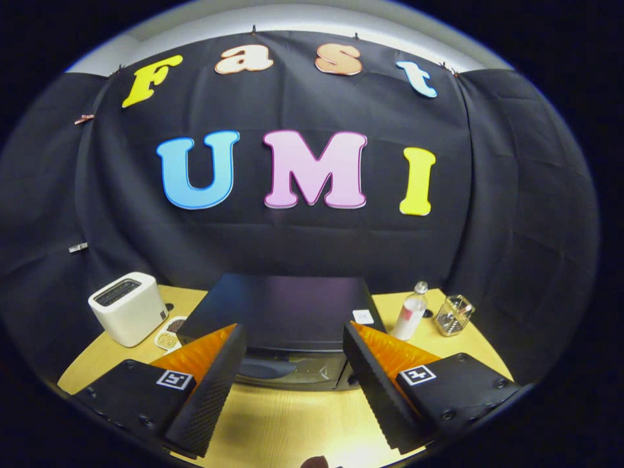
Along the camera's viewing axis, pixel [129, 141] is 23.2 inches out.
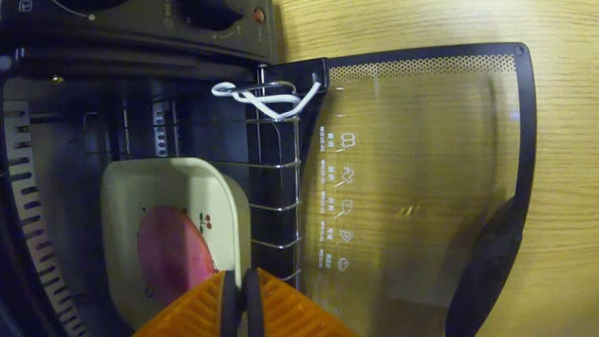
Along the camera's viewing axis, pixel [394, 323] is 8.1 inches out.
